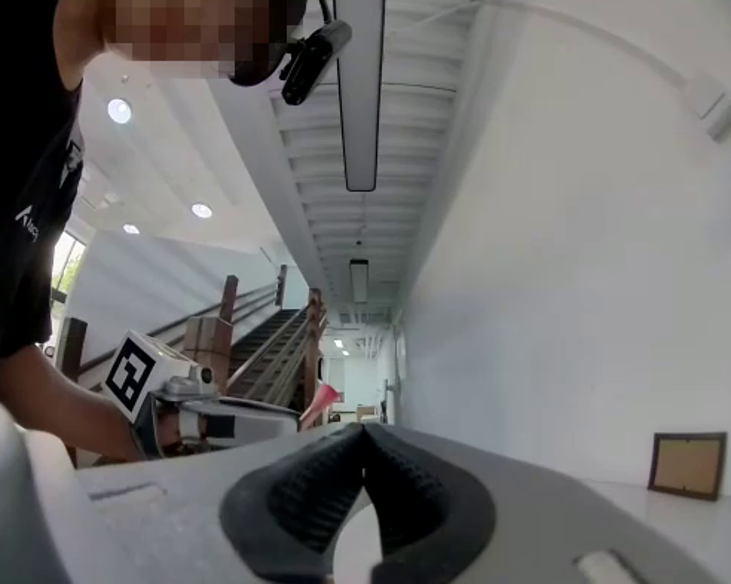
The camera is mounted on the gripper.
> Let me know how far beyond the point at (x=433, y=393) the point at (x=375, y=216) sits along the viewing direction. Measure in feet. Use a full sentence.
Measured from the camera, the point at (x=375, y=216) sits behind the point at (x=433, y=393) by 1.5 feet.
> What's the depth to the point at (x=470, y=341) (feet)? Use a full sentence.
The point at (x=470, y=341) appears at a camera distance of 3.9 feet.
> please estimate depth for the point at (x=385, y=205)
Measure in feet. Use a full sentence.
Along the camera's viewing axis, the point at (x=385, y=205) is 7.1 feet out.
> Which is the far one, the point at (x=440, y=207) or the point at (x=409, y=220)? Use a full sentence.
Depth comparison of the point at (x=440, y=207) and the point at (x=409, y=220): the farther is the point at (x=409, y=220).
